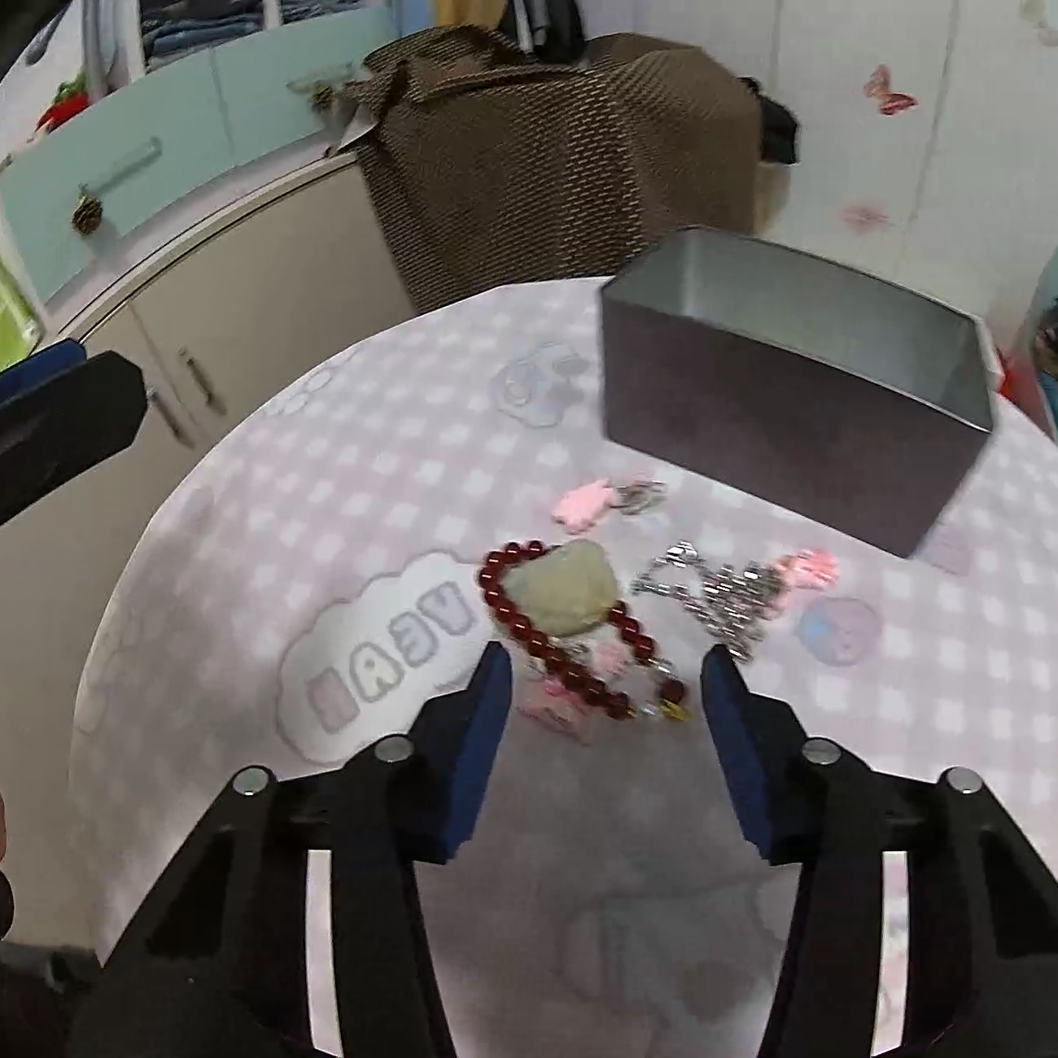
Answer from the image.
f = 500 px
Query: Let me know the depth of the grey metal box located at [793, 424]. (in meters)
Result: Around 0.159 meters.
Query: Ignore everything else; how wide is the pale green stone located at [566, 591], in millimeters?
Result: I'd estimate 32 millimeters.
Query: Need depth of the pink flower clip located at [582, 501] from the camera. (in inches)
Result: 7.3 inches or so.
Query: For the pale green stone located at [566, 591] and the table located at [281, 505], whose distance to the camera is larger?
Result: The table is further.
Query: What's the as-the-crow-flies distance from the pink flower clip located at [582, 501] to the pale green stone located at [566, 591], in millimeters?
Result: Around 42 millimeters, point to point.
